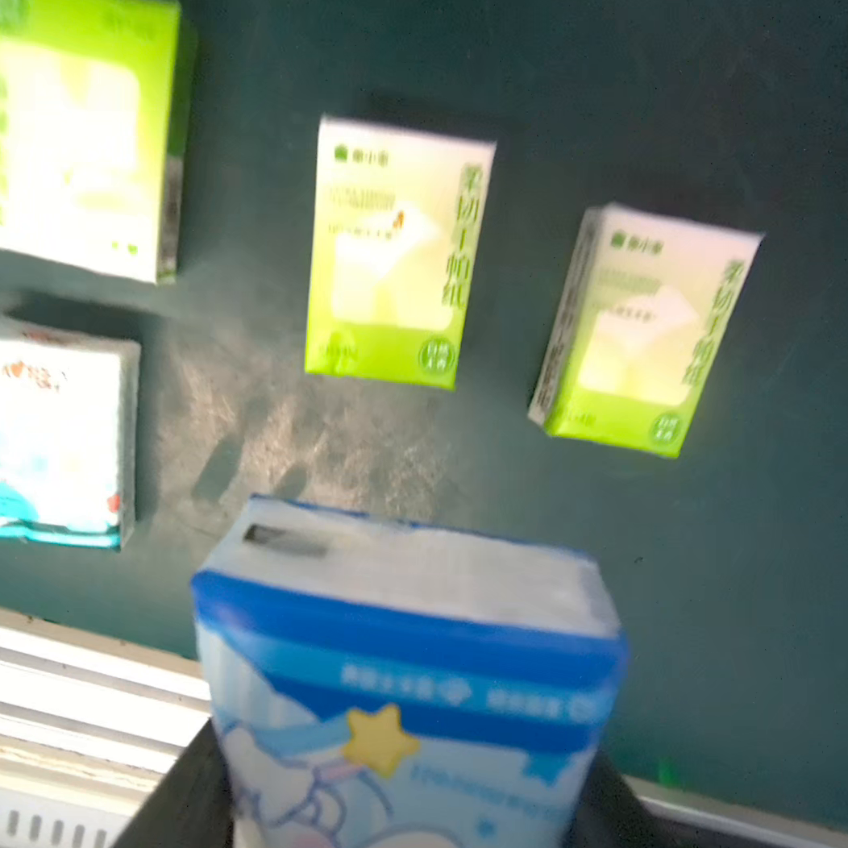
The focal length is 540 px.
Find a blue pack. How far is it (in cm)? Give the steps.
Position in the image: (401, 619)
Edge pixels: (211, 722), (607, 722)
Size in the image = 607 − 211 = 396 px
Physical size ≈ 5.4 cm
Distance = focal length × physical size / size in the image = 540 × 5.4 / 396 = 7.4 cm
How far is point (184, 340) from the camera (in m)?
0.204
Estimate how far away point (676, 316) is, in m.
0.183
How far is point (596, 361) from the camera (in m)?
0.187
